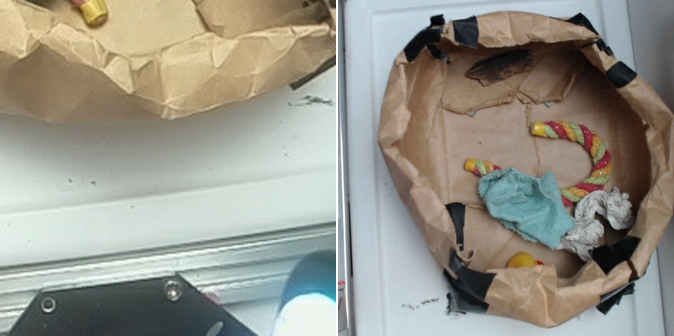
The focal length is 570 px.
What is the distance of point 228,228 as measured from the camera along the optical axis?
296mm

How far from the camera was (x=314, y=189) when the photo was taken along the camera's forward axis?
30.4 centimetres

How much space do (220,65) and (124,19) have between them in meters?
0.105

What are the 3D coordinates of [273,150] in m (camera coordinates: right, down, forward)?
(0.053, -0.009, 0.299)

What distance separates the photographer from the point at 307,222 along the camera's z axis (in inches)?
11.95

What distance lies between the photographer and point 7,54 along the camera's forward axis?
0.175m

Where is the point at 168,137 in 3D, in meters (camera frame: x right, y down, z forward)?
(0.001, -0.015, 0.289)

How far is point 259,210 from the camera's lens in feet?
0.979

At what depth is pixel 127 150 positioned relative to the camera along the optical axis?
0.285 m

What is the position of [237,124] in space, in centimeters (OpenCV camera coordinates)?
(3.5, -2.2, 29.6)

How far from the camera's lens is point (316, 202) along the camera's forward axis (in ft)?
0.997

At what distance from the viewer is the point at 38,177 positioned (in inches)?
10.90

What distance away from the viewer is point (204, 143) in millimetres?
293
